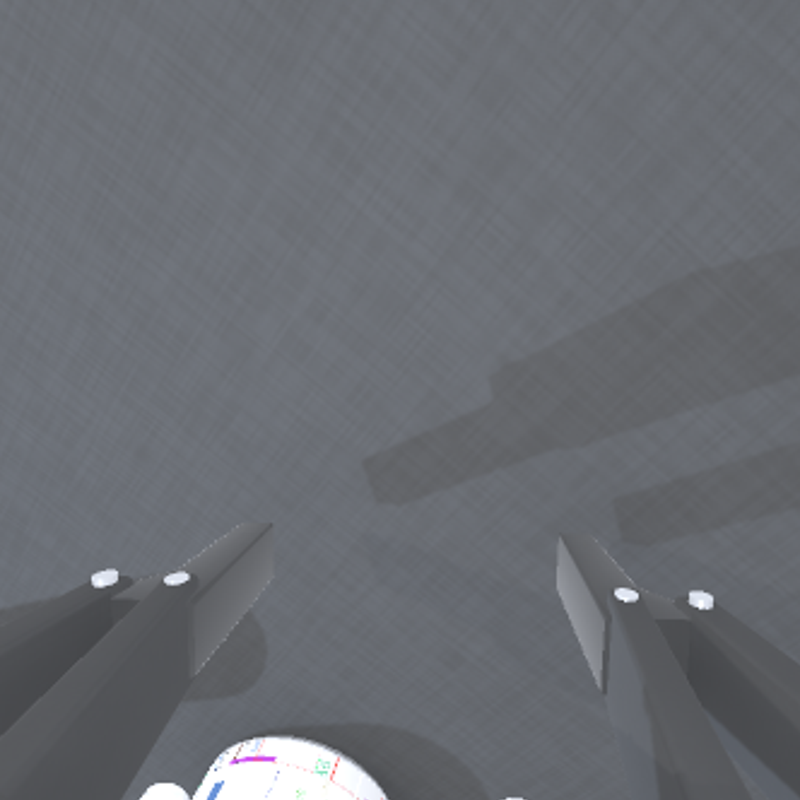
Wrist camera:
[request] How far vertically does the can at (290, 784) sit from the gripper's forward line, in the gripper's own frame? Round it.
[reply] Down: 10 cm.
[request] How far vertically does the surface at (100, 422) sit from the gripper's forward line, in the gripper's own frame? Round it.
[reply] Up: 3 cm.
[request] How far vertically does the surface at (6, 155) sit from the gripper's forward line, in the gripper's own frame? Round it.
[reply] Up: 12 cm.
